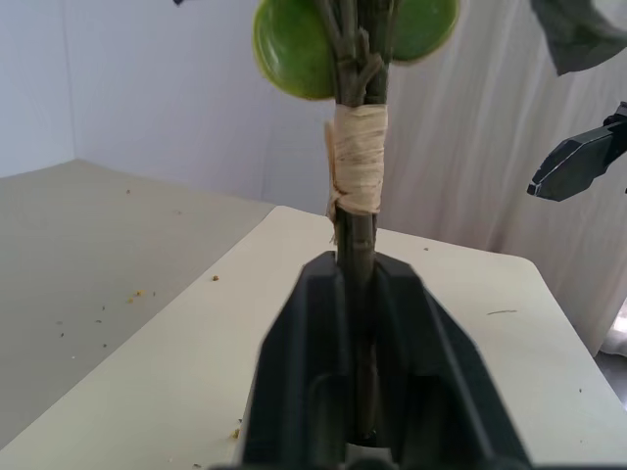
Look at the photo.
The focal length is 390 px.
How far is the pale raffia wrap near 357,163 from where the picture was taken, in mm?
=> 84 millimeters or so.
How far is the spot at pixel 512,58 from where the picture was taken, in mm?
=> 959 millimeters or so.
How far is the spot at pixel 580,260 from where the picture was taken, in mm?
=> 1036 millimeters or so.
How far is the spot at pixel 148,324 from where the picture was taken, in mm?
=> 333 millimeters or so.
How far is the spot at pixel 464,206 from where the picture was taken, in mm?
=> 1123 millimeters or so.
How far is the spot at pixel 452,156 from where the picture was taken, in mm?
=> 1093 millimeters or so.
